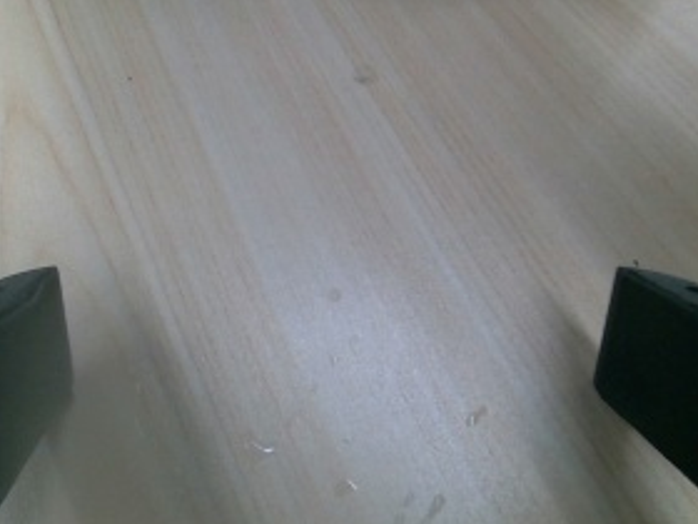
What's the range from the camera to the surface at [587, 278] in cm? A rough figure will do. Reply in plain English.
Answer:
Its depth is about 11 cm.
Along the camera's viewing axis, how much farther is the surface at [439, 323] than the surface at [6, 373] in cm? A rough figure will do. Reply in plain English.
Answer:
Roughly 4 cm.
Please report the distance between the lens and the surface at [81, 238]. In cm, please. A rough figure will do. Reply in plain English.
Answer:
That's 10 cm.
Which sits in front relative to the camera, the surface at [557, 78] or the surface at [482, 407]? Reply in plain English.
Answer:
It's the surface at [482, 407].
